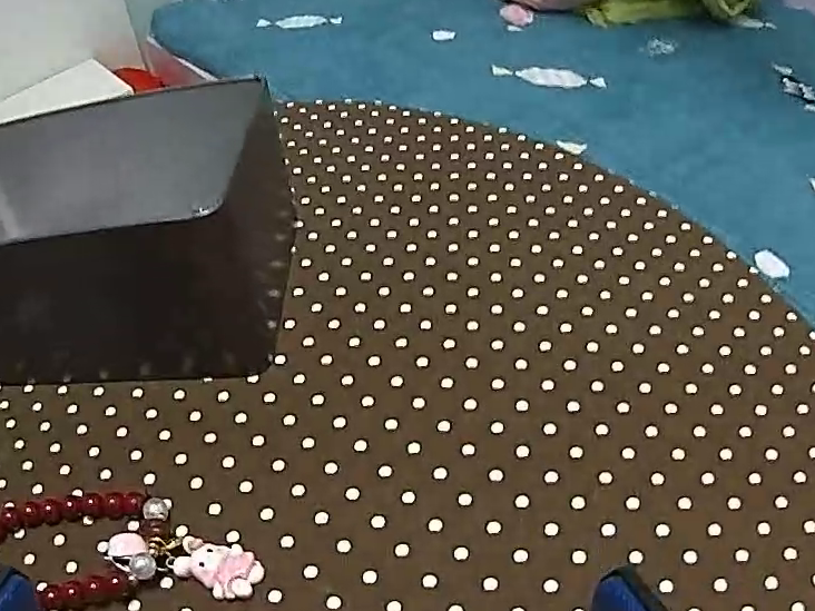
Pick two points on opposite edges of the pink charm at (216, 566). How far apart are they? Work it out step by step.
Physical span: about 2.1 cm
Opposite edges: (186, 551), (254, 585)
Span in pixels = sqrt((254 - 186)^2 + (585 - 551)^2) = 76 px
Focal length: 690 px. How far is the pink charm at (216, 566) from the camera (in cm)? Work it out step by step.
Distance = focal length * physical span / span in pixels = 690 * 2.1 / 76 = 19.1 cm
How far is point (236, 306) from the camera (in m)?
0.214
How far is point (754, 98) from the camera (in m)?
0.824
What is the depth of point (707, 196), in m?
0.688
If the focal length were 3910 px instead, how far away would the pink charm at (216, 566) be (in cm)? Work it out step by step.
Distance = focal length * physical span / span in pixels = 3910 * 2.1 / 76 = 108.0 cm
